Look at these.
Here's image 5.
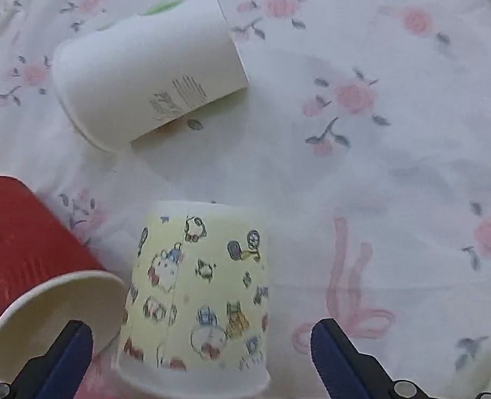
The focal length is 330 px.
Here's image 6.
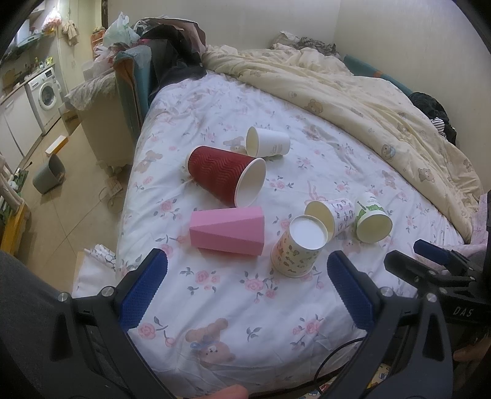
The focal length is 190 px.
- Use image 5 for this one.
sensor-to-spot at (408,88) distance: 15.0 cm
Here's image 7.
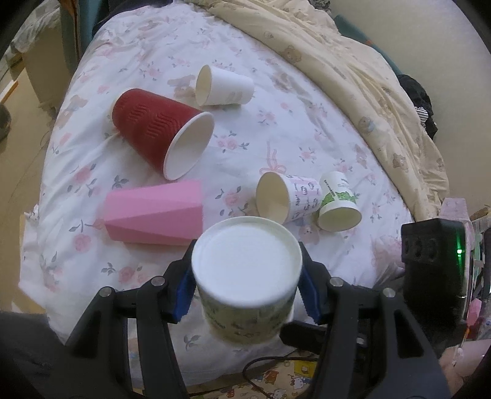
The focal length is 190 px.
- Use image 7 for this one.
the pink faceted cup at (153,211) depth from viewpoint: 14.9 cm
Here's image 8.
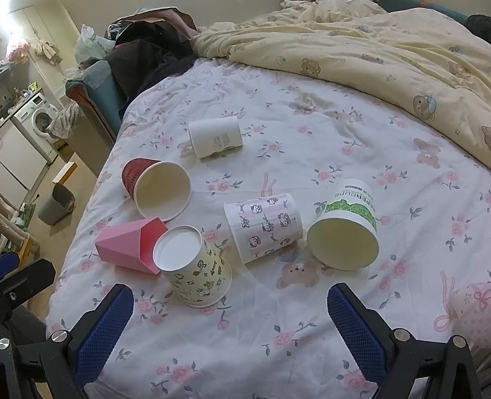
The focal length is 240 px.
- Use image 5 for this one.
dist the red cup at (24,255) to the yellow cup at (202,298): 9.0 cm
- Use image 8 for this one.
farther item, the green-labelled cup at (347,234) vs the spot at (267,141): The spot at (267,141)
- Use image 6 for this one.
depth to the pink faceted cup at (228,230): 23.1 cm
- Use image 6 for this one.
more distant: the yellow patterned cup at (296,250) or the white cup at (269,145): The white cup
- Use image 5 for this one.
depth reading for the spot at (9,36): 23.6 cm
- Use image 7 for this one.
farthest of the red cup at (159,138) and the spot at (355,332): The red cup at (159,138)
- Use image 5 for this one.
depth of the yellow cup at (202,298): 10.7 cm
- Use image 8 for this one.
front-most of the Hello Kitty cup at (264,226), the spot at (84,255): The Hello Kitty cup at (264,226)
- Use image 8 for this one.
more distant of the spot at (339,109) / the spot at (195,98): The spot at (195,98)
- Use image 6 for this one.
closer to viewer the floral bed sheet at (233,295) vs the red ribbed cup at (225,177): The floral bed sheet
